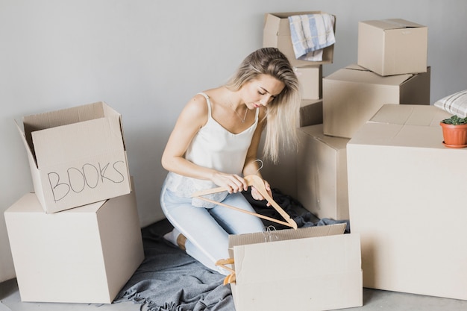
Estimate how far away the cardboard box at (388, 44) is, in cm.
236.5
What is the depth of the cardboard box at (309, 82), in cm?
268.8
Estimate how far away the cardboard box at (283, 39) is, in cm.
266.6
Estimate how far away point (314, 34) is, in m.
2.629
